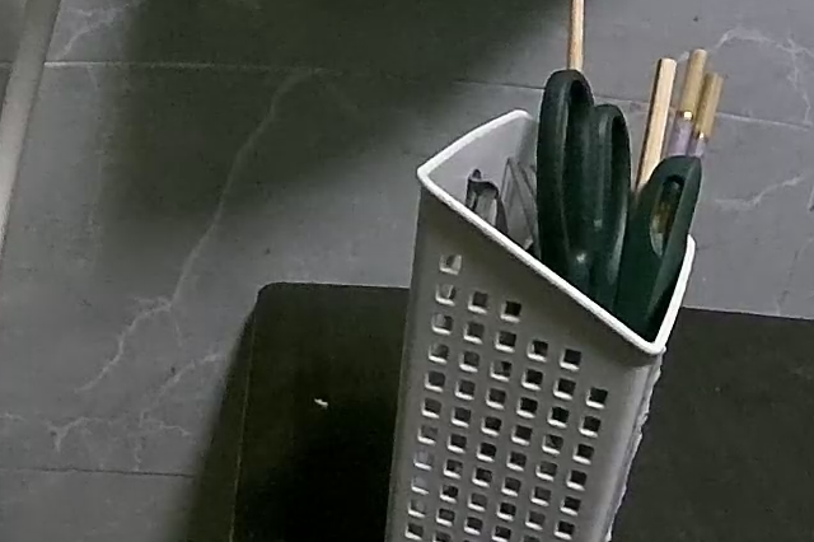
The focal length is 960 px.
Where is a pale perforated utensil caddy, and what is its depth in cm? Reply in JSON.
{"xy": [524, 383], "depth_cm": 28.2}
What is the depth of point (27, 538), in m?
0.709
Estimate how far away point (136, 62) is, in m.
0.539
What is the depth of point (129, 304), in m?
0.620
